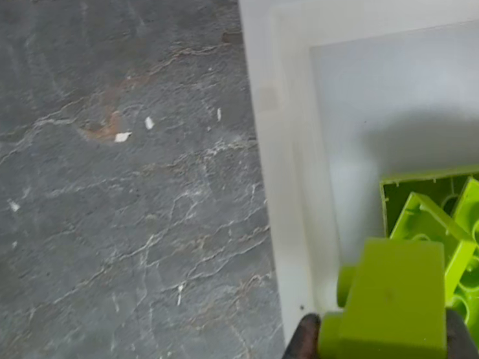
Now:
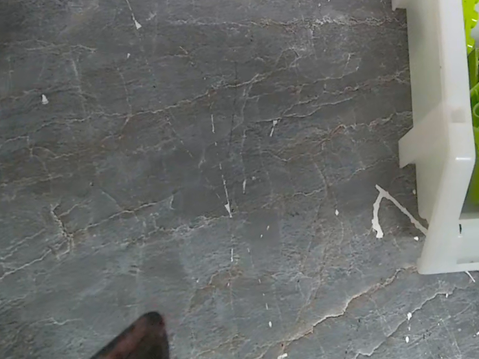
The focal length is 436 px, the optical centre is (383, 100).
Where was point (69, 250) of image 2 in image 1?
out of view
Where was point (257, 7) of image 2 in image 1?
[136, 151]
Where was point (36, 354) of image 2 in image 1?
out of view
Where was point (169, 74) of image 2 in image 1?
[60, 255]
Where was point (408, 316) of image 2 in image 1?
out of view
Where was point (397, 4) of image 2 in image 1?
hidden
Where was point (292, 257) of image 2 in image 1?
out of view
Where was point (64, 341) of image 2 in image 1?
out of view
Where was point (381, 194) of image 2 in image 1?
hidden
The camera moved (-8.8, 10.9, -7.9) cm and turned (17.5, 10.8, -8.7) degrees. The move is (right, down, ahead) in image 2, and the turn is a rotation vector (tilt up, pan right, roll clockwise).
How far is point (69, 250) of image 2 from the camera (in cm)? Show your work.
Same point in image 1: out of view, so can't triangulate
Depth ~ 19.3 cm
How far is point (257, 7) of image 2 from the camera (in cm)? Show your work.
Same point in image 1: (136, 151)
Lens distortion: small, but non-square pixels can throw off triangulation
Depth ~ 24.8 cm
